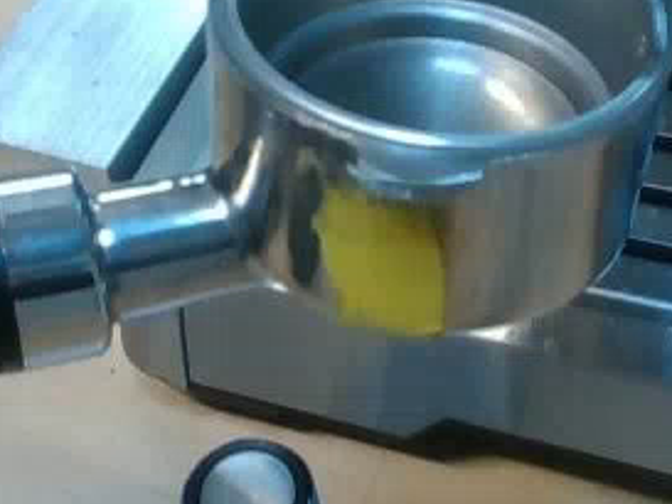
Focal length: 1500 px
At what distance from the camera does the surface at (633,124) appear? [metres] Approximately 0.180 m
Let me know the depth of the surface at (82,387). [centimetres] Approximately 38.3 cm
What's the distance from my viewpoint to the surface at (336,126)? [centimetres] Approximately 17.4 cm
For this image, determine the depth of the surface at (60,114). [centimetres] Approximately 37.5 cm
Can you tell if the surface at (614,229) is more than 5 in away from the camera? Yes
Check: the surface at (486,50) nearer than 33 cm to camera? Yes
